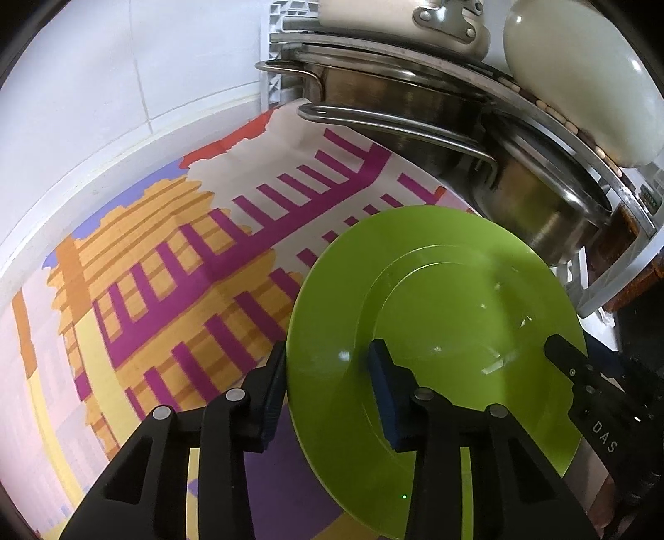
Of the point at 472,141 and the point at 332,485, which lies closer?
the point at 332,485

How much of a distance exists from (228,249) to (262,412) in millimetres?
115

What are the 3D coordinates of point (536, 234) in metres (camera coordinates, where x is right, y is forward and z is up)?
(0.177, 0.161, 0.041)

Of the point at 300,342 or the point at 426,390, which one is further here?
the point at 300,342

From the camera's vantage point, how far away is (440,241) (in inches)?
6.35

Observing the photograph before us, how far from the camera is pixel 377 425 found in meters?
0.103

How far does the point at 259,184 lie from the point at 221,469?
200 millimetres

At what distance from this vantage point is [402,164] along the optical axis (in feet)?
0.618

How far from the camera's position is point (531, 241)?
6.61 inches

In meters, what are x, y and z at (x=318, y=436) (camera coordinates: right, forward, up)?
(-0.004, 0.091, -0.063)

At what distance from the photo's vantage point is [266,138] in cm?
22.7

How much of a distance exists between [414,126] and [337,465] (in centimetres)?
21.4

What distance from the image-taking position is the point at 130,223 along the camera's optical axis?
0.160m

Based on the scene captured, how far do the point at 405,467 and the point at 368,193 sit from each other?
0.193 meters

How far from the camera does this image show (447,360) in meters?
0.130

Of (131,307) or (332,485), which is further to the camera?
(131,307)

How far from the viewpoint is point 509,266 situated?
15.7 cm

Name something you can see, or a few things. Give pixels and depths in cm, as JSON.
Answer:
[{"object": "mat", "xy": [166, 266], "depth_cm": 14.6}, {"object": "lime-green plate", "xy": [448, 291], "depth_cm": 15.1}]
